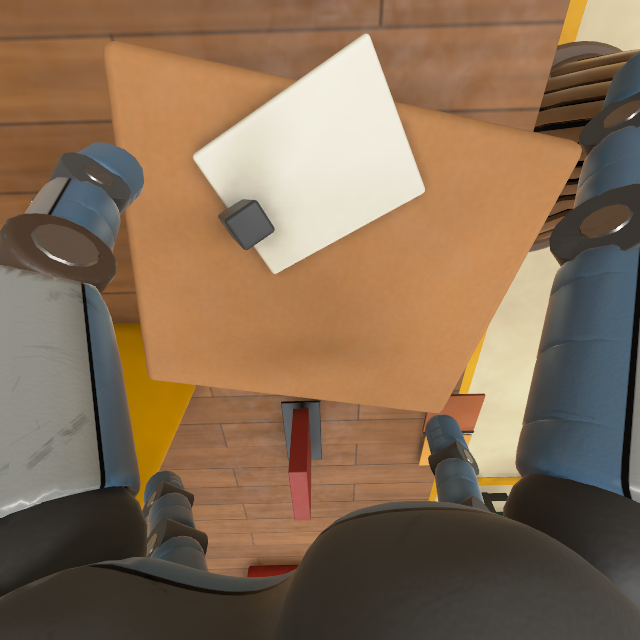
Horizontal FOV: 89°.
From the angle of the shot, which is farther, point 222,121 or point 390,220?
point 390,220

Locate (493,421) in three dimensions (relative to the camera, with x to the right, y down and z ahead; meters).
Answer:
(1.111, 0.650, 2.079)

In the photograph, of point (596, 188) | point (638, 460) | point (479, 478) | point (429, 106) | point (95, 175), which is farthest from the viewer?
point (479, 478)

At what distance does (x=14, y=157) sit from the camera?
52.8 centimetres

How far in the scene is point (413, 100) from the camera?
493 mm

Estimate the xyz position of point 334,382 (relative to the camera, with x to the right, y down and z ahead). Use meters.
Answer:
(0.020, 0.084, 0.437)

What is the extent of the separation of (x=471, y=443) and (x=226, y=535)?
1.691m

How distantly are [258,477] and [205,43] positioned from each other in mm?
1041

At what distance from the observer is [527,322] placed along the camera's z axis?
5.491 ft

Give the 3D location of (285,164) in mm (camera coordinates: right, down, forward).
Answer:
(-30, -136, 285)

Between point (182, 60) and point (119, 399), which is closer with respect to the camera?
point (119, 399)

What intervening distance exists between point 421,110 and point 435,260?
5.46 inches

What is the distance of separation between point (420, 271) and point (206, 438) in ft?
2.630

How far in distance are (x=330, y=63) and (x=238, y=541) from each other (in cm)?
146.7

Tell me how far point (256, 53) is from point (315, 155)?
1.013ft

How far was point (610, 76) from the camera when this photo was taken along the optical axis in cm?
72.2

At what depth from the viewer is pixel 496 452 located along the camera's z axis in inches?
88.64

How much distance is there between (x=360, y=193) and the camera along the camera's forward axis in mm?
299

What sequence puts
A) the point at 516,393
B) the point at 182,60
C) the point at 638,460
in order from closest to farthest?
the point at 638,460, the point at 182,60, the point at 516,393

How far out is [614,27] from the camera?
105.8cm

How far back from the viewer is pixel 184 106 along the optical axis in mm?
269

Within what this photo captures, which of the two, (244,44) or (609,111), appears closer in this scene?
(609,111)

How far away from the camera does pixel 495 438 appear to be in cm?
217.0
